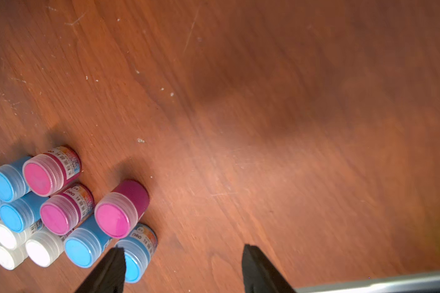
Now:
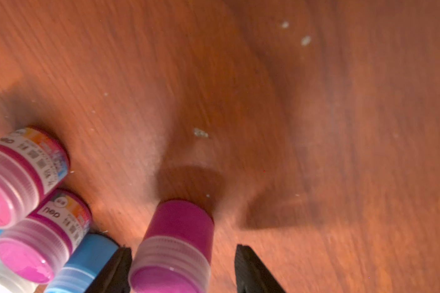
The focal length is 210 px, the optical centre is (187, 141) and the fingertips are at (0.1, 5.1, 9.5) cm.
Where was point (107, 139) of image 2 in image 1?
[99, 148]
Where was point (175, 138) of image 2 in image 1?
[129, 144]
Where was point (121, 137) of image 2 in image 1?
[105, 147]
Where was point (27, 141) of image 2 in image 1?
[60, 151]
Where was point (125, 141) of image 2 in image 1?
[107, 149]
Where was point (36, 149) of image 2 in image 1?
[63, 155]
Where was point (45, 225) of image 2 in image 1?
[67, 199]
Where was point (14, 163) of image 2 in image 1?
[53, 161]
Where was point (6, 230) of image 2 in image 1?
[47, 201]
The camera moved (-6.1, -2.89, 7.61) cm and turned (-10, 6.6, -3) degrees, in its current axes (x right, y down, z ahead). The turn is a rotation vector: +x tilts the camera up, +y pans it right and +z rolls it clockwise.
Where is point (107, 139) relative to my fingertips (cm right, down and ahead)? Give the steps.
Same point in image 1: (99, 148)
Lens distortion: small
Corrected for the turn = (99, 148) rotated by (10, -6.6, 3) degrees = (68, 105)
Parallax in x = 68 - 107 = -39 px
Pixels from centre = 68 - 187 = -119 px
Depth = (focal length * move right - pixels from centre * move ahead) / parallax = (210 * (-6.1) - (-119) * 7.61) / (-39) = (-1281 - (-905.59)) / (-39) = -375.41 / (-39) = 9.6 cm
Right of the camera = (x - centre x) * depth / focal length = (107 - 187) * 9.6 / 210 = -3.7 cm
Down from the camera = (y - centre y) * depth / focal length = (139 - 141) * 9.6 / 210 = -0.1 cm
From the fingertips = (right, down, depth) - fingertips = (-3.7, -0.1, 9.6) - (0.1, 5.1, 9.5) = (-3.8, -5.2, 0.1) cm
If I closed now, would that point be between the fingertips? no
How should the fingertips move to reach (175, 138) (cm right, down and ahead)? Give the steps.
Same point in image 1: (129, 144)
Lens distortion: small
Corrected for the turn = (129, 144) rotated by (10, -6.6, 3) degrees = (102, 103)
Parallax in x = 102 - 175 = -73 px
Pixels from centre = 102 - 187 = -85 px
Depth = (focal length * move right - pixels from centre * move ahead) / parallax = (210 * (-6.1) - (-85) * 7.61) / (-73) = (-1281 - (-646.85)) / (-73) = -634.15 / (-73) = 8.7 cm
Right of the camera = (x - centre x) * depth / focal length = (175 - 187) * 8.7 / 210 = -0.5 cm
Down from the camera = (y - centre y) * depth / focal length = (138 - 141) * 8.7 / 210 = -0.1 cm
From the fingertips = (right, down, depth) - fingertips = (-0.5, -0.1, 8.7) - (0.1, 5.1, 9.5) = (-0.6, -5.2, -0.8) cm
If I closed now, would that point be between the fingertips? no
